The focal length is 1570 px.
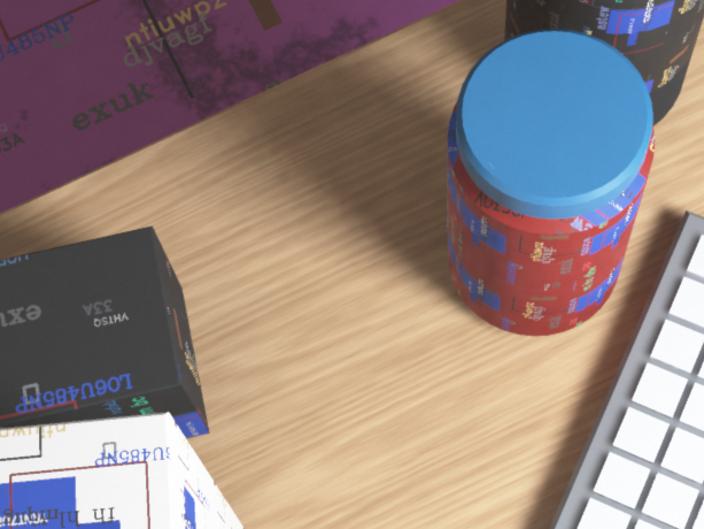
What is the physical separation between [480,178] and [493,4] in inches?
7.48

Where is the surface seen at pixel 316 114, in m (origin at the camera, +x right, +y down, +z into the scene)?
(-0.015, -0.063, 0.664)

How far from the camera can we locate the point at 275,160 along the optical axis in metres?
0.66

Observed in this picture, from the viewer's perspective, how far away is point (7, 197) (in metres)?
1.53

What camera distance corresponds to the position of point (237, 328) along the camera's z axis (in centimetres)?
63.3

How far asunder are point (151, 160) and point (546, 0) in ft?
0.62

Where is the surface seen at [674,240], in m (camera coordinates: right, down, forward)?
(0.127, -0.009, 0.622)

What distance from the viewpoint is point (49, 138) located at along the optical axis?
1.55 meters

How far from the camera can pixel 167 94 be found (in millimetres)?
1563

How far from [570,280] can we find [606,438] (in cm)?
7.2

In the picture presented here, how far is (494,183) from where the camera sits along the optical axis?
0.50 meters

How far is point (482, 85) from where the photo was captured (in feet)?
1.69

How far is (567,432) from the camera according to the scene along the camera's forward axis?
24.04 inches

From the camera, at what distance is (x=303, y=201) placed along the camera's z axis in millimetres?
650

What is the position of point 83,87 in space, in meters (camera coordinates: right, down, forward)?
(-0.269, -0.177, 1.572)
